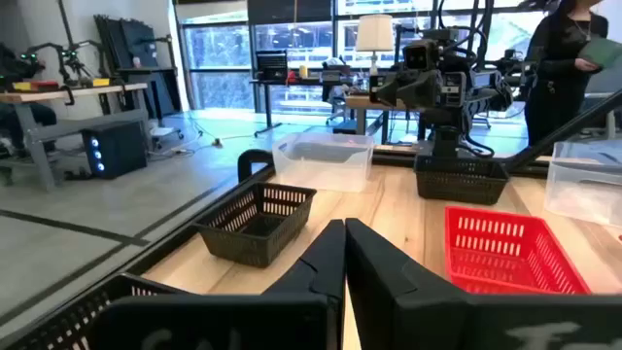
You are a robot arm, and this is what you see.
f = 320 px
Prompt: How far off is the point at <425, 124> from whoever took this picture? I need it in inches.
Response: 28.5 in

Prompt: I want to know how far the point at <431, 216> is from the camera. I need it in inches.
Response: 20.5 in

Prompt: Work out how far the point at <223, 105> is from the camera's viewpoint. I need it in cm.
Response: 527.7 cm

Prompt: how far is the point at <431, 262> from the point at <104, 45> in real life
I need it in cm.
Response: 456.6 cm

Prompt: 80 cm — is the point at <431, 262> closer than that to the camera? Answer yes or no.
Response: Yes

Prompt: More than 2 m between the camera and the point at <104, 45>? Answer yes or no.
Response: Yes

